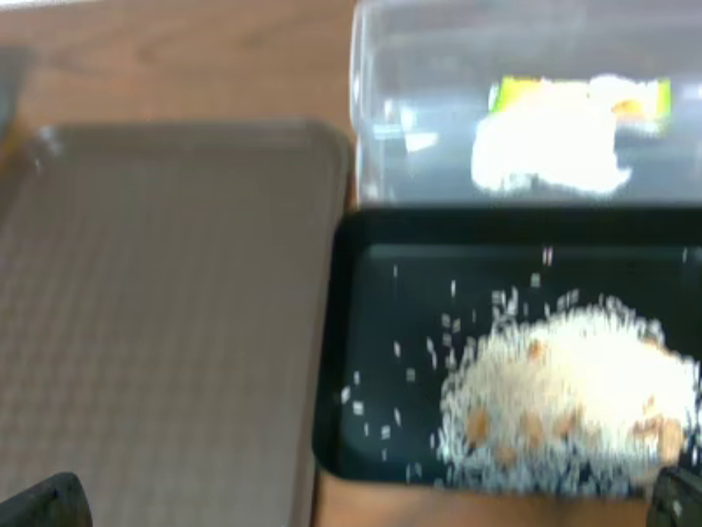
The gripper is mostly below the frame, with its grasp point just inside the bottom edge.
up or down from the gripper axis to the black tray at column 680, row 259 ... Down
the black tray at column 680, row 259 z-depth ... 0.388 meters
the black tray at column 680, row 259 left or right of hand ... Right
